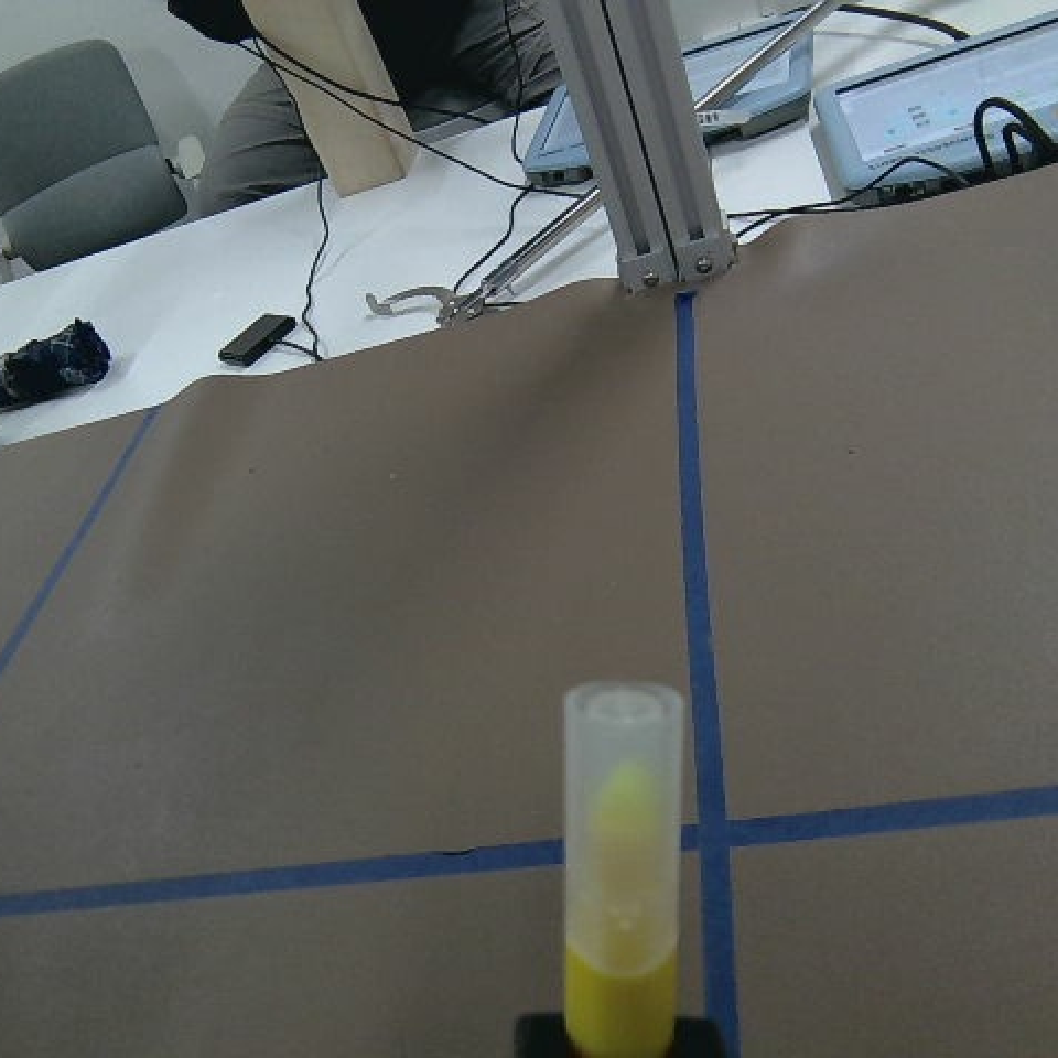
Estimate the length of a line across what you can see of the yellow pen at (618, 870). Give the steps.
Physical size ≈ 1.5 cm
Endpoints: (567, 870), (677, 870)
Size in the image = 677 − 567 = 110 px
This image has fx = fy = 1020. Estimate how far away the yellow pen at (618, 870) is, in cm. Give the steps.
Distance from the camera = focal length × physical size ÷ size in the image = 1020 × 1.5 ÷ 110 = 13.9 cm
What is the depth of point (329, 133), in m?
1.211
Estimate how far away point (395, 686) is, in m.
0.456
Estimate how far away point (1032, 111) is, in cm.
78.0
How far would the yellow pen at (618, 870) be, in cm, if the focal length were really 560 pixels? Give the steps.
Distance from the camera = focal length × physical size ÷ size in the image = 560 × 1.5 ÷ 110 = 7.6 cm
